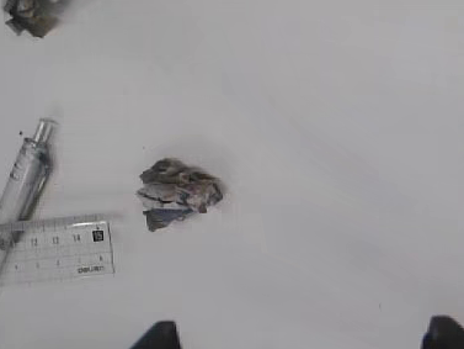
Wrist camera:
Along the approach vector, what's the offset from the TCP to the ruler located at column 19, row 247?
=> 15.9 centimetres
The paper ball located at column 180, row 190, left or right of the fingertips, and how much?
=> left: 5.0 centimetres
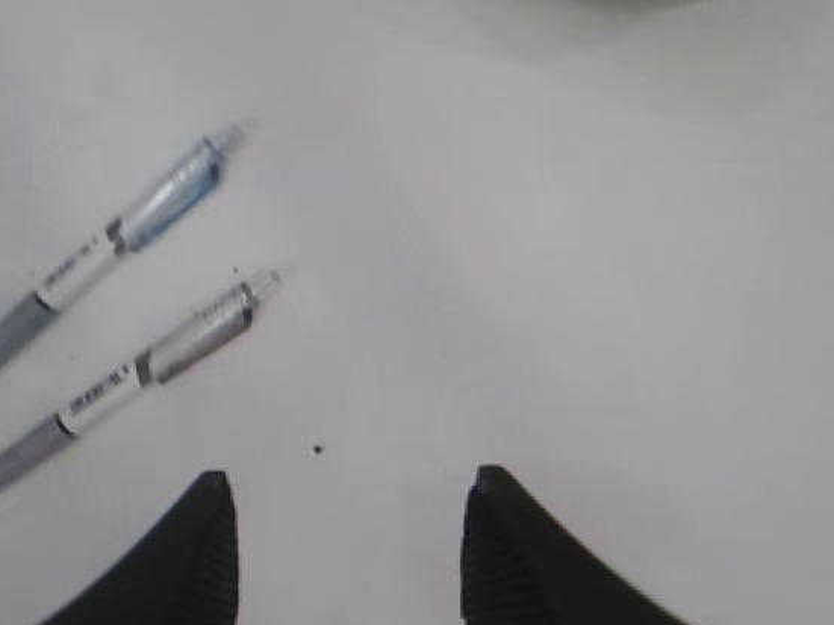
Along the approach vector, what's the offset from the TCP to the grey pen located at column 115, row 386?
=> 14.0 centimetres
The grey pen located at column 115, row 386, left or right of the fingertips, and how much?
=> left: 8.1 centimetres
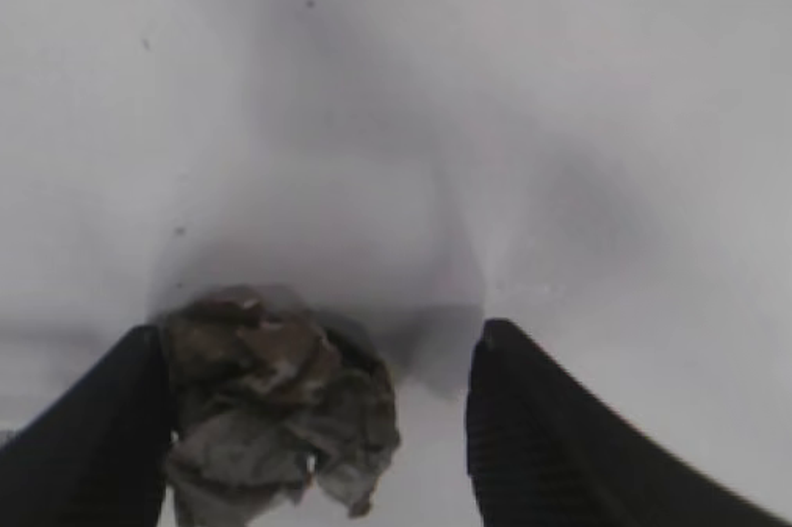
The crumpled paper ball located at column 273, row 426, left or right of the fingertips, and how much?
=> left: 0.6 centimetres
